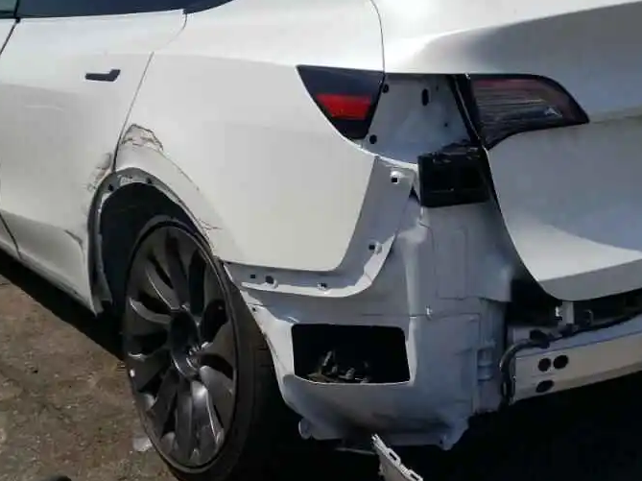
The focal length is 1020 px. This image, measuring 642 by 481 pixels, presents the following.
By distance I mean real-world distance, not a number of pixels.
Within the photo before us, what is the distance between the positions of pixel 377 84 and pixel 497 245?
1.40 ft

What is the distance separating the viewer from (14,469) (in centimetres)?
308

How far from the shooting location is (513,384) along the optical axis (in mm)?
2238

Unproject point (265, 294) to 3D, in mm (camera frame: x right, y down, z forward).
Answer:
(-126, 121, 2368)

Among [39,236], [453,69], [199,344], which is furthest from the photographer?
[39,236]

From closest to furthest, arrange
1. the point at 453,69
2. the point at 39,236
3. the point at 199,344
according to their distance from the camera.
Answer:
1. the point at 453,69
2. the point at 199,344
3. the point at 39,236

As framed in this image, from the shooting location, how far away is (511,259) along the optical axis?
2184 millimetres

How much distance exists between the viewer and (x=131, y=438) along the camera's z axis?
3.21 meters

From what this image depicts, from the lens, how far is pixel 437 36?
83.6 inches

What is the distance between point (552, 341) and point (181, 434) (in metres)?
1.11

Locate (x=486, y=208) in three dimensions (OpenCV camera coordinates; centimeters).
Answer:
(35, -7, 216)

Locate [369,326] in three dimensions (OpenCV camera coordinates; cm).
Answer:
(11, 19, 225)

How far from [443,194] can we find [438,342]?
1.06 ft

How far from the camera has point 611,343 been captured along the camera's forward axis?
2.28 metres

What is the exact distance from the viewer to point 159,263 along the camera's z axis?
2.87m

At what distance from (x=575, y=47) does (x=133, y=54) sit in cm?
126

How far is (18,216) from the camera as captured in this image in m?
3.63

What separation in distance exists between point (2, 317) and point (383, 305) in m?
2.50

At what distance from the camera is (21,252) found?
12.4 ft

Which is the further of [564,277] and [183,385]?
[183,385]

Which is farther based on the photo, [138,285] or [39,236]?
[39,236]

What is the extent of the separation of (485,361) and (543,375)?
0.44 ft

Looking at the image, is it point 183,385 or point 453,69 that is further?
point 183,385
